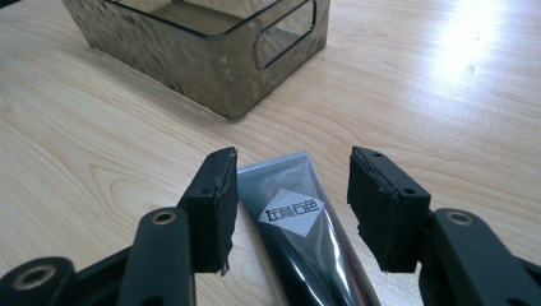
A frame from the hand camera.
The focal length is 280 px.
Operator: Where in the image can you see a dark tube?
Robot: x=300, y=223
